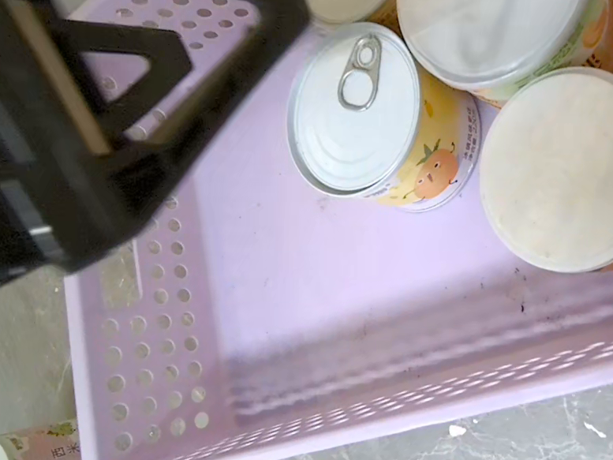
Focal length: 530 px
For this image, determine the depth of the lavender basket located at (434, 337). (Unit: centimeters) About 28.0 cm from the camera.
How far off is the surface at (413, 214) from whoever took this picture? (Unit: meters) 0.294 m.
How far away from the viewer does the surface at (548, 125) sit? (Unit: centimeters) Somewhere near 17.2 cm.
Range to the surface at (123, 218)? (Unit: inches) 5.6 in, roughly.
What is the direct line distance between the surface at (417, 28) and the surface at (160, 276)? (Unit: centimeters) It's about 24.3 cm.
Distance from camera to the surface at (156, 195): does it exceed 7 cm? yep
